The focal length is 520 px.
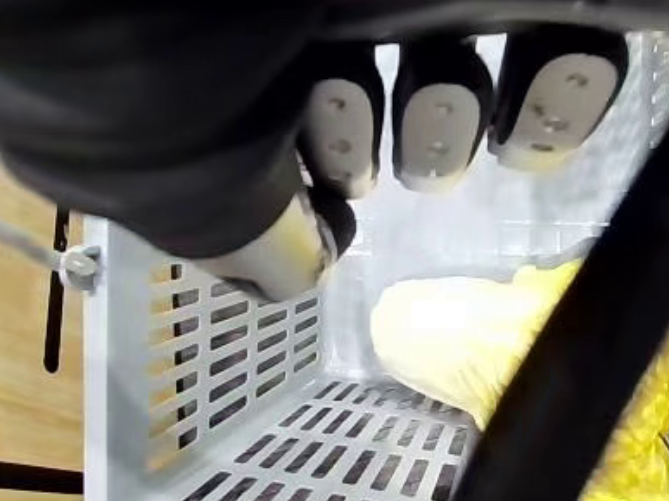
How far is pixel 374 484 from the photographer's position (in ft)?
0.931

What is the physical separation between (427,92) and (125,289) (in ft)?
0.676

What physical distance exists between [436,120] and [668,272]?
0.052 m

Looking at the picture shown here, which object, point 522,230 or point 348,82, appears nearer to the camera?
point 348,82

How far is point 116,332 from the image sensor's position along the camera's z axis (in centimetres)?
25.0

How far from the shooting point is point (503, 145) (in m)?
0.103

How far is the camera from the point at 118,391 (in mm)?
254

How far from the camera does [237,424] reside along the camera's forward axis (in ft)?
1.083

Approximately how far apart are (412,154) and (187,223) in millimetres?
49

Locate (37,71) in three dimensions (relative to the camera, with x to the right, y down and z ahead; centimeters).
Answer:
(-3.0, -1.8, 5.1)

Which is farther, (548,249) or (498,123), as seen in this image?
(548,249)

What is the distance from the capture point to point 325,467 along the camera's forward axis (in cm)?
30.0

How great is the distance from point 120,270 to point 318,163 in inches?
6.93

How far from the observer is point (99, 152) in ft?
0.197

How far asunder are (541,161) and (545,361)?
6.4 centimetres

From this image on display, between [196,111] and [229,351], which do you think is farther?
[229,351]

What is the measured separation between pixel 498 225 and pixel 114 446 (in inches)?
10.26

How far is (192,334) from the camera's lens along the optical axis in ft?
0.957

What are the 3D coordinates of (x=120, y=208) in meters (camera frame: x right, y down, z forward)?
(-0.029, -0.006, 0.071)

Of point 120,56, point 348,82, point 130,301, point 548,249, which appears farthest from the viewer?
point 548,249

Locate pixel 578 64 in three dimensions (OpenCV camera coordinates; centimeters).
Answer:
(3.7, -2.9, 7.8)

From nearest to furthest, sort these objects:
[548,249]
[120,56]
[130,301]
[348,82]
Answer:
[120,56], [348,82], [130,301], [548,249]

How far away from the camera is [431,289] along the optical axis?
1.186 feet
